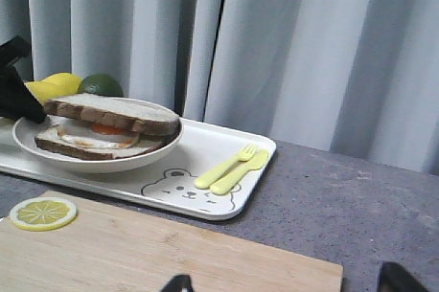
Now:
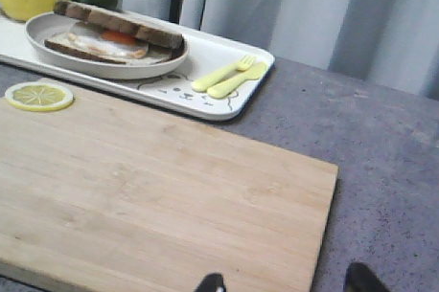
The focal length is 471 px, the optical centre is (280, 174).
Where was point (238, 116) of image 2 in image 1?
[241, 213]
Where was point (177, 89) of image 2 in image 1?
[181, 188]
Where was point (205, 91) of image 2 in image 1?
[208, 188]
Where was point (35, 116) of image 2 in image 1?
[39, 235]
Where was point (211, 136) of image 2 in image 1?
[213, 242]
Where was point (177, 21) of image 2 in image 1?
[181, 111]
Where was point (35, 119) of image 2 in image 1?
[39, 239]
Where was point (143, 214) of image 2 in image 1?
out of view
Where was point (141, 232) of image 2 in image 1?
out of view
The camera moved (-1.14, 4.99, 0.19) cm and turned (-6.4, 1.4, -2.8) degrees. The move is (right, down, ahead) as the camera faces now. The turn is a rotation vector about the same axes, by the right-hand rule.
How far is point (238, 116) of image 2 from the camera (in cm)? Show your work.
In image 1: (241, 213)
Lens distortion: small
Corrected for the turn = (241, 213) rotated by (6.4, -1.4, 2.8) degrees = (229, 158)
Shift in y = 158 - 116 = 42 px
Pixels from centre = 158 - 174 = -16 px
Depth = (focal length × move down - pixels from centre × move ahead) / shift = (471 × 4.99 - (-16) × 0.19) / 42 = (2350.29 - (-3.04)) / 42 = 2353.33 / 42 = 56.0 cm
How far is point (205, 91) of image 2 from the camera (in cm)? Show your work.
In image 1: (208, 188)
Lens distortion: small
Corrected for the turn = (208, 188) rotated by (6.4, -1.4, 2.8) degrees = (197, 131)
Shift in y = 131 - 91 = 40 px
Pixels from centre = 131 - 174 = -43 px
Depth = (focal length × move down - pixels from centre × move ahead) / shift = (471 × 4.99 - (-43) × 0.19) / 40 = (2350.29 - (-8.17)) / 40 = 2358.46 / 40 = 59.0 cm
